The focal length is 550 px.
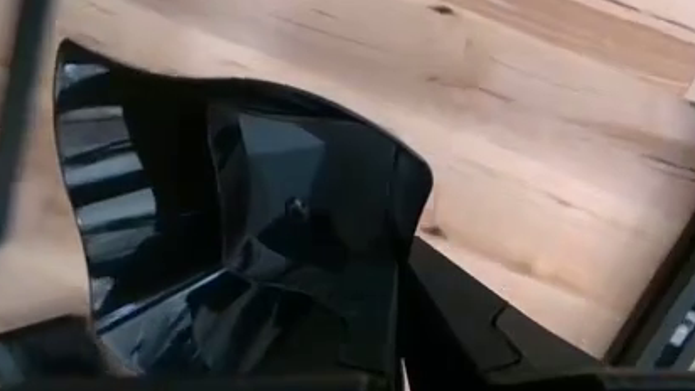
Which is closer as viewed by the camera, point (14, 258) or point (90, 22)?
point (90, 22)

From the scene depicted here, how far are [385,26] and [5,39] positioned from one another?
0.16 m

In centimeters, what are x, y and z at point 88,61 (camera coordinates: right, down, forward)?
(-10.8, -5.6, 22.4)

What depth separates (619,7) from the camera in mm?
193

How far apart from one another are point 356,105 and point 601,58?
0.09 meters

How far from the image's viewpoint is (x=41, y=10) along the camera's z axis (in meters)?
0.22

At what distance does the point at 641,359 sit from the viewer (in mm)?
227

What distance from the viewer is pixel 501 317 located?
0.07 meters

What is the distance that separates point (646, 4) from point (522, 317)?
17.0 centimetres

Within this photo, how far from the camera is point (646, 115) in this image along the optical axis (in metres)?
0.20

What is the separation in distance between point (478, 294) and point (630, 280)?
0.596ft

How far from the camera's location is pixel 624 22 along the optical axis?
194 millimetres

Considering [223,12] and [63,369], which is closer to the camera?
[223,12]

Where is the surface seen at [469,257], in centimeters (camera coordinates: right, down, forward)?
(5.2, 2.6, 23.4)

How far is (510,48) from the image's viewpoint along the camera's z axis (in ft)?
0.66

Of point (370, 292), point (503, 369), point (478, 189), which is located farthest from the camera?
point (478, 189)

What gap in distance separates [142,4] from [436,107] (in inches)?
4.87

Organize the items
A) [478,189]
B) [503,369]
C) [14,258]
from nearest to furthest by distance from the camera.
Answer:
[503,369] → [478,189] → [14,258]

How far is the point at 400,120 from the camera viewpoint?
0.711 ft

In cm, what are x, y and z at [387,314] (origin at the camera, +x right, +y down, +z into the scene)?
(0.5, 1.5, 7.3)

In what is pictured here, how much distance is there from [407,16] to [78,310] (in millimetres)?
208

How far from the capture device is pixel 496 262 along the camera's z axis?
23.3 centimetres

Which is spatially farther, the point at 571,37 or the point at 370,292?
the point at 571,37
